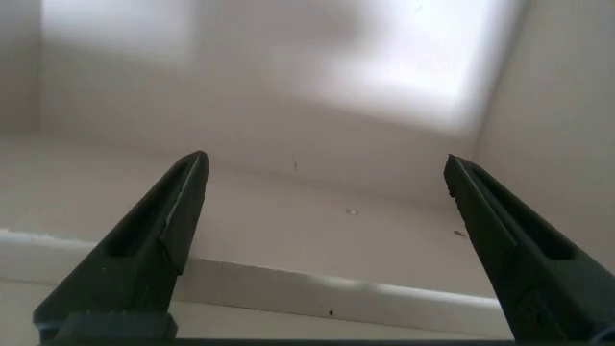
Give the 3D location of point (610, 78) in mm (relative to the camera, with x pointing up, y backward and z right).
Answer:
(49, -162, 158)

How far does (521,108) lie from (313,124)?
14.4cm

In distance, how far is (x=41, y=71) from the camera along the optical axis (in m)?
0.21

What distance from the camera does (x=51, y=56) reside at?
207mm

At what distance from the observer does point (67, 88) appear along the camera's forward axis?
21.5 cm

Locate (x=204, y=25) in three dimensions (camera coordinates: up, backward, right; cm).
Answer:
(9.8, -20.8, -6.8)

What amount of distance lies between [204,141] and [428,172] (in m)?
0.18

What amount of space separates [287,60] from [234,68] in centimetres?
3.7

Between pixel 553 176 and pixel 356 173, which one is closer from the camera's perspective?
pixel 553 176

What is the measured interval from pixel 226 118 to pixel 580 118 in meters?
0.22

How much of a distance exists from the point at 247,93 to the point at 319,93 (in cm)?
5.2

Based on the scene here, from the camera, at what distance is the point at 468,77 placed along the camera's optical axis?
24.1 centimetres

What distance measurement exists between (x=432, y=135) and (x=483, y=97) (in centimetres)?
4.8

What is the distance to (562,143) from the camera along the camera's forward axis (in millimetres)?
181

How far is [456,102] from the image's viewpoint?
0.808 feet

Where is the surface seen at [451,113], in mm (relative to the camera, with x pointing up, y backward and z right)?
(46, -248, 115)

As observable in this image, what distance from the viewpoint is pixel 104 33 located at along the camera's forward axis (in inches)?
8.01

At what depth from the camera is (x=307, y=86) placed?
22.8 centimetres

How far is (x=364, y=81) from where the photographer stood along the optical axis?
9.14 inches
